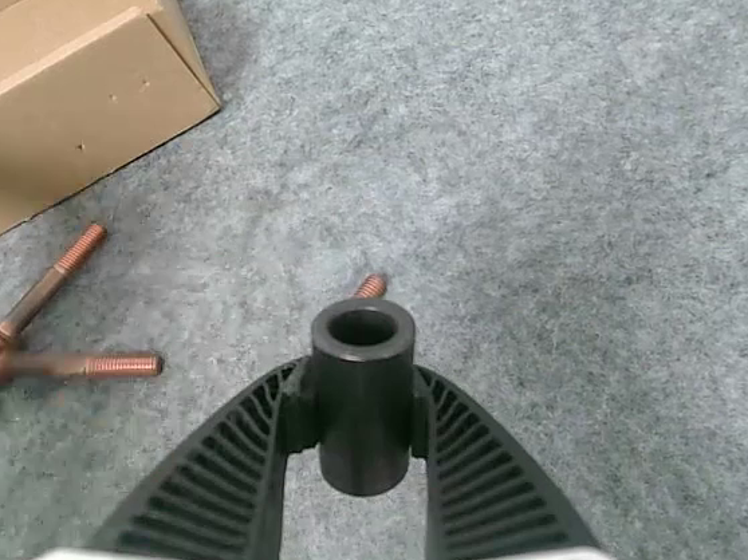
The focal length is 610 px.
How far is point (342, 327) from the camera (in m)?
0.125
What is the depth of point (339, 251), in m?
0.263
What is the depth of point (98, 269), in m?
0.291
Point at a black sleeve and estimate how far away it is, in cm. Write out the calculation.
Location: (362, 446)
Edge pixels: (348, 493), (352, 298)
Size in the image = √((352 − 348)² + (493 − 298)²) = 195 px
Actual size ≈ 4.1 cm
Depth = focal length × actual size / size in the image = 610 × 4.1 / 195 = 12.8 cm
